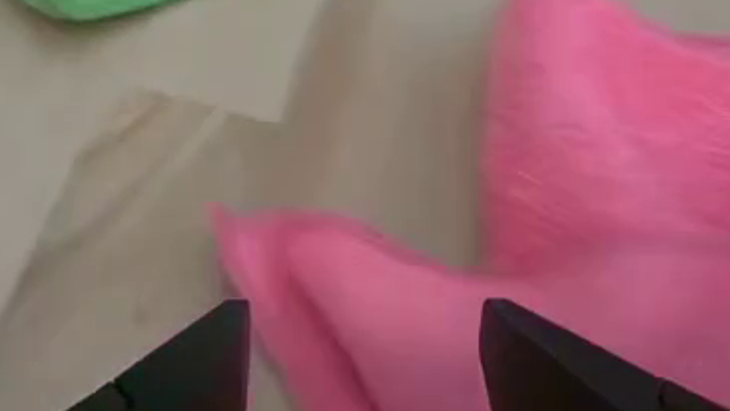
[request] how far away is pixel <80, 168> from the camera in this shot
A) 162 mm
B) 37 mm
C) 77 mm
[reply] A)
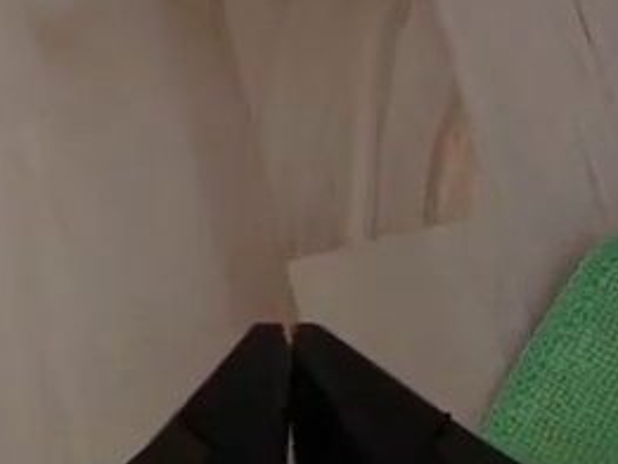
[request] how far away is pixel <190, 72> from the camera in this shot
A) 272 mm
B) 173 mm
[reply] B)
